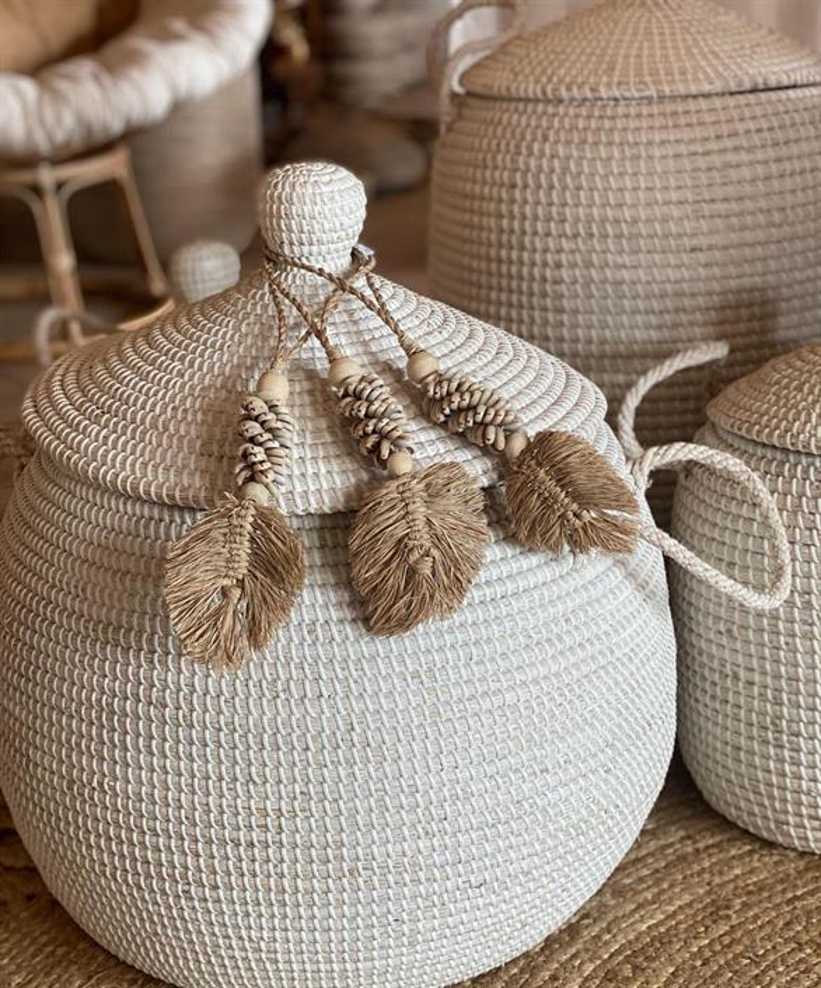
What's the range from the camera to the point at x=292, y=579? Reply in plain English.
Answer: Looks like 119 centimeters.
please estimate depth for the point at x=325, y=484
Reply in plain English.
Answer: It's about 123 centimeters away.
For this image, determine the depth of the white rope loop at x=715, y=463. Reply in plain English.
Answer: 139 centimeters.
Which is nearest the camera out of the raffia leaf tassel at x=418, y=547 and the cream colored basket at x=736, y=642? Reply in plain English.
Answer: The raffia leaf tassel is the nearer one.
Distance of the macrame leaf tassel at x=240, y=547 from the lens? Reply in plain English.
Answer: 118 centimeters or so.
